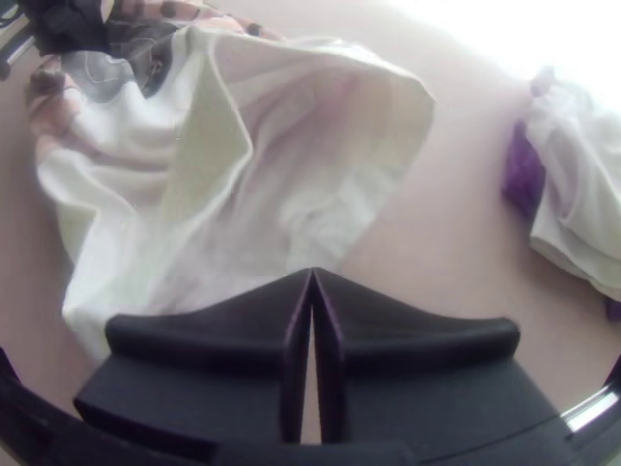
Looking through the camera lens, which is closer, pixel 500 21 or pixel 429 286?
pixel 429 286

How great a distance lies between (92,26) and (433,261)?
0.339 m

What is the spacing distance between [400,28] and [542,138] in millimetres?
220

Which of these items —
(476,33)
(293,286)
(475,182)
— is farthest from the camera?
(476,33)

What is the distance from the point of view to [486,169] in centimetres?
21.1

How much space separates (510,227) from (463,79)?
0.554 feet

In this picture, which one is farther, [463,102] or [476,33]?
[476,33]

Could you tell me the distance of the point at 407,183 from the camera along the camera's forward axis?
0.647 ft

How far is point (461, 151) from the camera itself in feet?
0.705

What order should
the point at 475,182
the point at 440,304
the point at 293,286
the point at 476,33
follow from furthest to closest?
the point at 476,33 → the point at 475,182 → the point at 440,304 → the point at 293,286

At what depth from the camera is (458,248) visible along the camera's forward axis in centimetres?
18.5

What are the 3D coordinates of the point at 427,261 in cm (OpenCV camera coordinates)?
(7.4, 2.0, 17.9)

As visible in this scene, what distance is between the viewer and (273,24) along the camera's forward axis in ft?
0.836

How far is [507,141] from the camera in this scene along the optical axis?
0.228 metres

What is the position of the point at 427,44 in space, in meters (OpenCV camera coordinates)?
(0.136, -0.213, 0.270)

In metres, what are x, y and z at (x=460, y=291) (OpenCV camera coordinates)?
(0.097, 0.040, 0.174)

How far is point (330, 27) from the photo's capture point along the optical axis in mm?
262

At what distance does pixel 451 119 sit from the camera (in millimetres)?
227

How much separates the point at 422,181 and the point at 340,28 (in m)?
0.199

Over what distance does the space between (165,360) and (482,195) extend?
0.756ft

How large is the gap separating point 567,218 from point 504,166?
0.083m

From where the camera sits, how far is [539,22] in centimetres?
27.5
